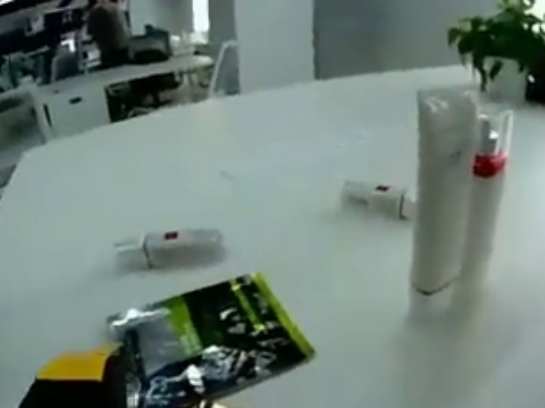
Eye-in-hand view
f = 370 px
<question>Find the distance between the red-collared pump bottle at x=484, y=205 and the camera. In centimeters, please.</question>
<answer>Roughly 24.9 centimeters.</answer>
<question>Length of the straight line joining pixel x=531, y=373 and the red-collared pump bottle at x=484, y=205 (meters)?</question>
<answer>They're about 0.138 meters apart.</answer>
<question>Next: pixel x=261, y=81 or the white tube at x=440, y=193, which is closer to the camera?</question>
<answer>The white tube at x=440, y=193 is closest.</answer>
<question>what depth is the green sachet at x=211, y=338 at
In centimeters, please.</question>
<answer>Somewhere near 29.1 centimeters.</answer>
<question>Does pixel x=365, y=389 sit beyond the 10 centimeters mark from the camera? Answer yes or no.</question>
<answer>yes</answer>
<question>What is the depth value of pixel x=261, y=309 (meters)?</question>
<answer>Its depth is about 0.319 meters.</answer>
